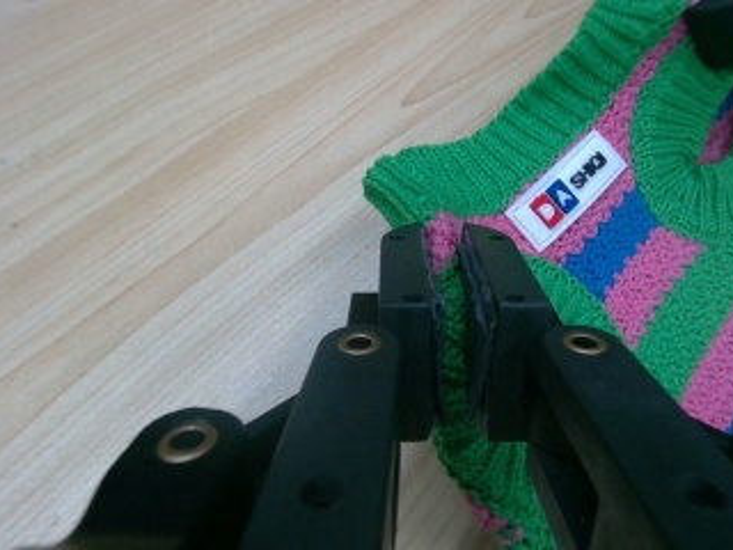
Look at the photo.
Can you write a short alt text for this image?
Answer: A black robot gripper pinches the edge of a colourful striped knitted garment on a pale wood-grain surface.
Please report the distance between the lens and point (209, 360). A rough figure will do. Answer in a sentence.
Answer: The camera is 6 in from point (209, 360).
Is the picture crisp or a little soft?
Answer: The picture is a little soft, though the main shapes and colours are clear.
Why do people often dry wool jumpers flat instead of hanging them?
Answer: To stop them stretching
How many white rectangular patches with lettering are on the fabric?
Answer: Just one
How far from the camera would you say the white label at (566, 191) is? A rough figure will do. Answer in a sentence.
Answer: It's 5 in away.
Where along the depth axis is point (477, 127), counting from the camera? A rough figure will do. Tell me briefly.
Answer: 7 in or so.
